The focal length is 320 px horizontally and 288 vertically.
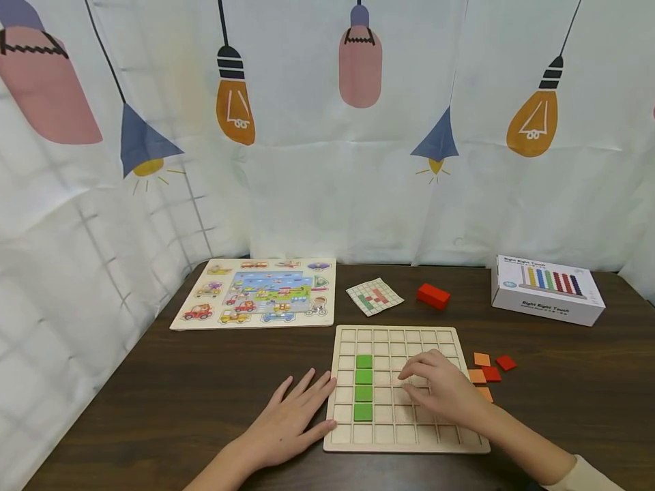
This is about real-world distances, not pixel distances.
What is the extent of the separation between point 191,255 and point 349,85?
53.1 cm

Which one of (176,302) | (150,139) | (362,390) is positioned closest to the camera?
(362,390)

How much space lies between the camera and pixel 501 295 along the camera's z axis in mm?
597

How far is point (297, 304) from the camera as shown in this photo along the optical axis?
0.650 m

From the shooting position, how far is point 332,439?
43.0 cm

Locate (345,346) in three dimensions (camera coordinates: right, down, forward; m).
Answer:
(0.032, 0.198, 0.558)

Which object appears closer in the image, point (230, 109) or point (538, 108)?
point (538, 108)

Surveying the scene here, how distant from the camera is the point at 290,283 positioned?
27.88 inches

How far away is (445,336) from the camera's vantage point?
55.9 centimetres

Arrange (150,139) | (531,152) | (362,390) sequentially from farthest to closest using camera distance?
(150,139)
(531,152)
(362,390)

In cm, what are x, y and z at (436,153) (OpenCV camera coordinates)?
(20.3, -19.2, 57.2)

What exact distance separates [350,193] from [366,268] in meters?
0.207

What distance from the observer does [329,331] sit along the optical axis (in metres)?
0.592

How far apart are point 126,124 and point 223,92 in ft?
0.538

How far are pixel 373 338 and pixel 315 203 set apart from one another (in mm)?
339

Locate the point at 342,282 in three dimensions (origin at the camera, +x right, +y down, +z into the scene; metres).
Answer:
(0.034, 0.091, 0.707)

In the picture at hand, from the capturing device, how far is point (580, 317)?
1.810ft

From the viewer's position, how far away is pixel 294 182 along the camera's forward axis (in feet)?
2.192

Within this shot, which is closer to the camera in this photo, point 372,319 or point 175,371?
point 175,371

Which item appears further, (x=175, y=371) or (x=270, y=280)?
(x=270, y=280)

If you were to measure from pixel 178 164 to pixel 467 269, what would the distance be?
685mm

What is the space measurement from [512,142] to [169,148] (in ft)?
2.067

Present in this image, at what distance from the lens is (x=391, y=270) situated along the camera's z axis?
0.744 meters
